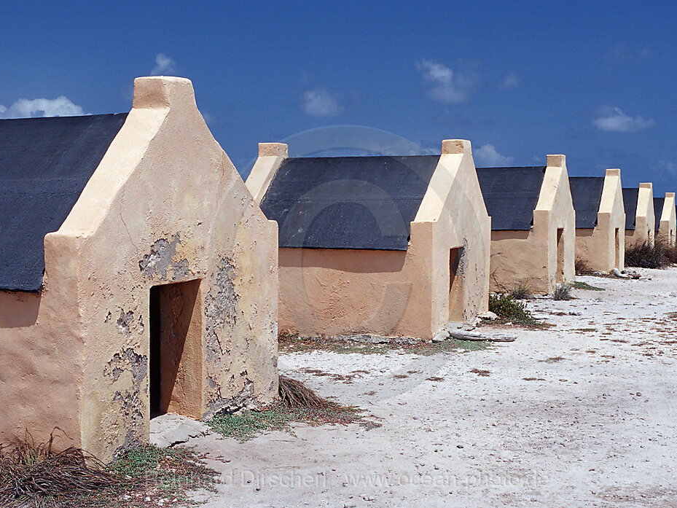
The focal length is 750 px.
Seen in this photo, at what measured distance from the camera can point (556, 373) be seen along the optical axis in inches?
423

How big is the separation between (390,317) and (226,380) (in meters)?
5.66

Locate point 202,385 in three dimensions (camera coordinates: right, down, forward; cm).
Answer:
(-135, 131, 745)

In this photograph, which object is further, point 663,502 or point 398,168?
point 398,168

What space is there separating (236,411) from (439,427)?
2166 mm

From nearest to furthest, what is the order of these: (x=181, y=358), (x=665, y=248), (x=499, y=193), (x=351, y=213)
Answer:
(x=181, y=358)
(x=351, y=213)
(x=499, y=193)
(x=665, y=248)

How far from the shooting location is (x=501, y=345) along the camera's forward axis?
12.9m

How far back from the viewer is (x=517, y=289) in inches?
787

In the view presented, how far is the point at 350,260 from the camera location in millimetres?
13217

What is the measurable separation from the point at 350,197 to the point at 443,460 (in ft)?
26.1

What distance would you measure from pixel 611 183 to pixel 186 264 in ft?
80.4

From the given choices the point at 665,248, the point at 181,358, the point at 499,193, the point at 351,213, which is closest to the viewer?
the point at 181,358

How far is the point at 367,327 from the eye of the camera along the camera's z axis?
13.3m

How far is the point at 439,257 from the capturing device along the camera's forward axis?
1297cm

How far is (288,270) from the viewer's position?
541 inches

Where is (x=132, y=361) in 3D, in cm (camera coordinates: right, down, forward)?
(-174, 91, 634)

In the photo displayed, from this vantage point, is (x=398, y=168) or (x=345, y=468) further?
(x=398, y=168)

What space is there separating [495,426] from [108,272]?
14.5ft

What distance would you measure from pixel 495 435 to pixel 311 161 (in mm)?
9218

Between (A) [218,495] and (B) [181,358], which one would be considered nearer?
(A) [218,495]

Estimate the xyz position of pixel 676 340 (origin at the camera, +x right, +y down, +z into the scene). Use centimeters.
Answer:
(601, 154, 1328)

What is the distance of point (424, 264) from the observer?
12.7 metres

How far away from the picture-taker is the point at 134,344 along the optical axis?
250 inches
